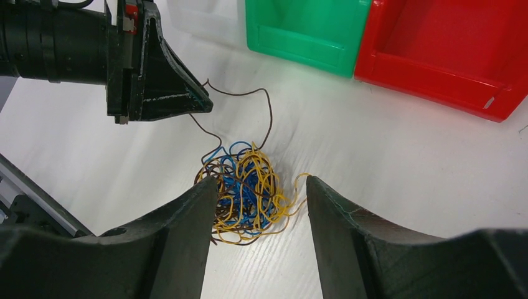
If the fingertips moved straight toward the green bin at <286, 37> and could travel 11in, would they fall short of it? no
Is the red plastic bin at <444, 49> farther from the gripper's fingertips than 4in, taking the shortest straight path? yes
